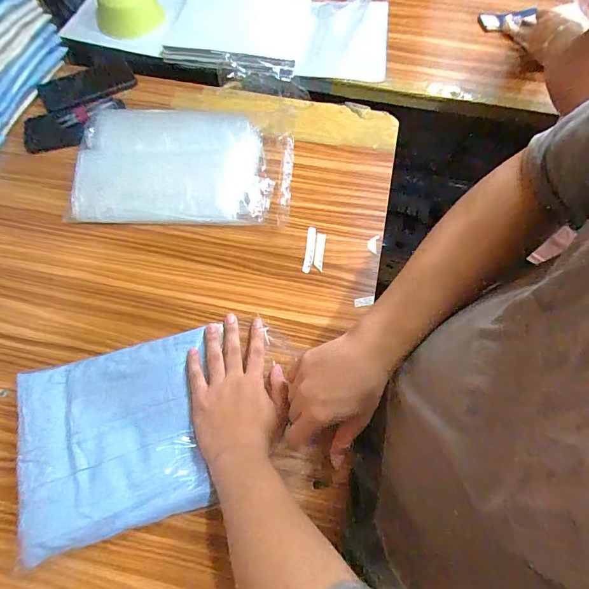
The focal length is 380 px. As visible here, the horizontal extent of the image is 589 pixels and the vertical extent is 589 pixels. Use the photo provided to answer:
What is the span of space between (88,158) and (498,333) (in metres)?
0.607

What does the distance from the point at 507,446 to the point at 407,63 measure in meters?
0.739

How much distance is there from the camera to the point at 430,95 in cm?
71.8

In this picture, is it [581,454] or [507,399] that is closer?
[581,454]

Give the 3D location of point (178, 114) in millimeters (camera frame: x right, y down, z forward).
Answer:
(-182, -281, 595)

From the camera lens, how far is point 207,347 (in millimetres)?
490

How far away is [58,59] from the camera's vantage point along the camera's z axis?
71.2cm

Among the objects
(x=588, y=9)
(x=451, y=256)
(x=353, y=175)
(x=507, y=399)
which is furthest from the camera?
(x=353, y=175)

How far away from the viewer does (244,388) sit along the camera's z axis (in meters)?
0.455

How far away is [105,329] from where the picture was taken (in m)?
0.516

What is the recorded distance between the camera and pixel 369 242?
0.573 m

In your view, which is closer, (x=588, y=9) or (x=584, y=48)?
(x=588, y=9)

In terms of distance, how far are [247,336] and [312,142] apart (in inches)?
14.13

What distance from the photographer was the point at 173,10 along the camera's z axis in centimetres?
83.3

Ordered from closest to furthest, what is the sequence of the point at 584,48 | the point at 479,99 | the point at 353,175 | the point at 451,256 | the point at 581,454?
the point at 581,454 → the point at 451,256 → the point at 584,48 → the point at 353,175 → the point at 479,99

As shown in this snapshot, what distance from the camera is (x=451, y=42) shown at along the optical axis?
2.522 feet

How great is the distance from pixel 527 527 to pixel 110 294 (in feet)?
1.720

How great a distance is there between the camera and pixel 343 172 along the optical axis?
0.633 metres

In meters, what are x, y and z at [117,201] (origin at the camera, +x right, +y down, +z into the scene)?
(-0.265, -0.139, 0.570)

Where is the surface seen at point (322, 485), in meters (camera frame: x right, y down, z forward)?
(0.033, 0.222, 0.442)

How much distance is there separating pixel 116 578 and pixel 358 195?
1.915ft

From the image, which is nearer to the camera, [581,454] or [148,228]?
[581,454]

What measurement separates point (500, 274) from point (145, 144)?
1.712 feet
